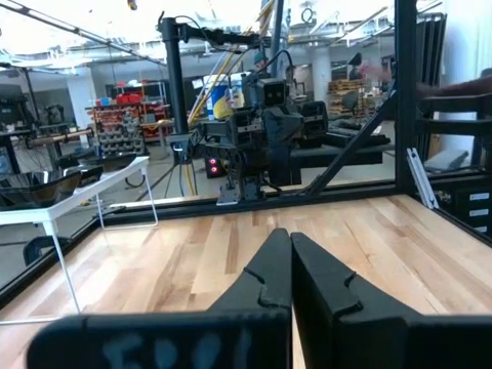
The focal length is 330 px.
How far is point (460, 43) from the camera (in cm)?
303.2
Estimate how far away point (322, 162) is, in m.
0.776
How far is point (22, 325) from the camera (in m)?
0.376
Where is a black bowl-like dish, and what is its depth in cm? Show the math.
Position in the image: (33, 190)
Edges: (26, 173), (29, 208)
Size in the image = sqrt((29 - 26)**2 + (208 - 173)**2) = 35 px
Actual size ~ 4.4 cm
Distance from the camera = focal length * actual size / size in the image = 330 * 4.4 / 35 = 41.5 cm
